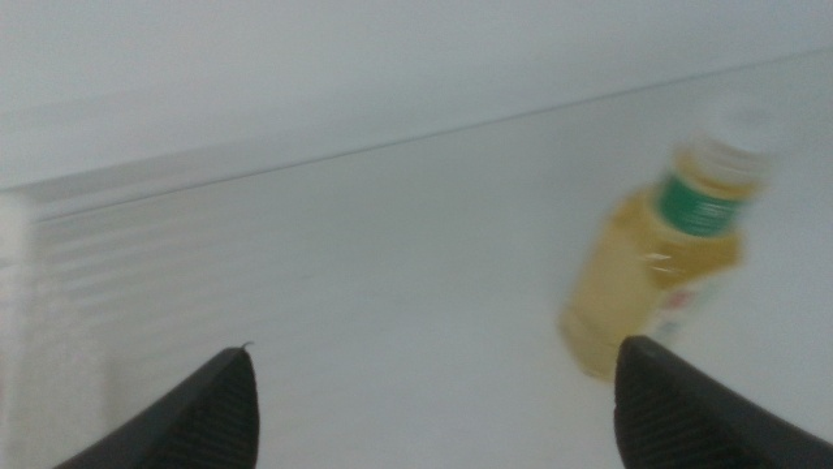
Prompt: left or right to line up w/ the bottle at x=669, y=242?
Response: I'd say right.

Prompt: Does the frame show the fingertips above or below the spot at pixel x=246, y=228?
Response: The fingertips appear below the spot at pixel x=246, y=228 in the frame.

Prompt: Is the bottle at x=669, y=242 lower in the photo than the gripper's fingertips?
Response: No.

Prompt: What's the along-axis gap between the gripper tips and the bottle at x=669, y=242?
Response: 168 mm along the approach axis.

